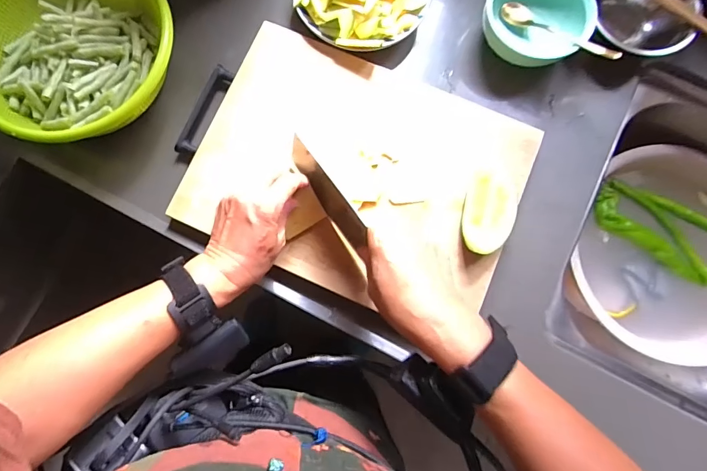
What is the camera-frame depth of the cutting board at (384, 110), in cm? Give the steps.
Edge pixels: (203, 135), (500, 254)
True size parallel to the image plane ≈ 38.3 cm
Size in pixels = √((500 - 203)² + (254 - 135)²) = 320 px
Focal length ≈ 390 px
Distance from the camera = focal length × true size / size in pixels = 390 × 38.3 / 320 = 46.7 cm
